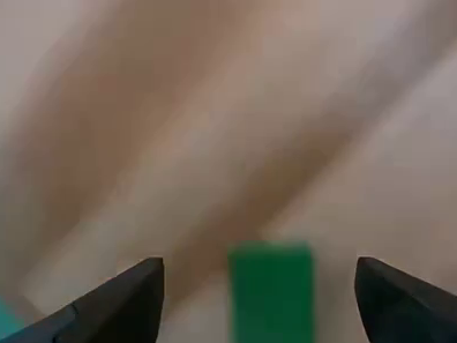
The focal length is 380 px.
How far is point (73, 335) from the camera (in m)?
0.062
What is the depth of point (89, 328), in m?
0.065
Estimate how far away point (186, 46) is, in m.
0.122
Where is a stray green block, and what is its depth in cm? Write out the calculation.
Pixel: (269, 266)
Edges: (234, 330), (313, 328)
Span in pixels = √((313 - 234)² + (330 - 328)²) = 79 px
Actual span ≈ 2.8 cm
Depth = focal length × actual span / span in pixels = 380 × 2.8 / 79 = 13.5 cm
